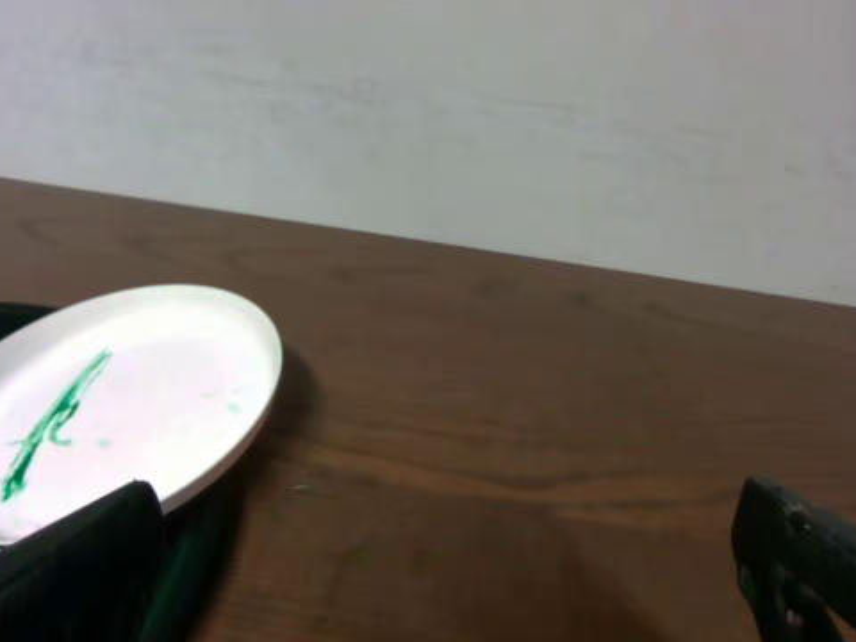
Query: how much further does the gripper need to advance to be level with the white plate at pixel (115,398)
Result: 20.2 centimeters
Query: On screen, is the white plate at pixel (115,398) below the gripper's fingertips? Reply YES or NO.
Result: NO
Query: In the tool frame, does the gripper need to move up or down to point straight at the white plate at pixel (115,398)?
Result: down
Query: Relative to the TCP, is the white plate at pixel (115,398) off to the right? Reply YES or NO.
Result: NO
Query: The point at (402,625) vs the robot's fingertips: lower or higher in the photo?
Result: lower
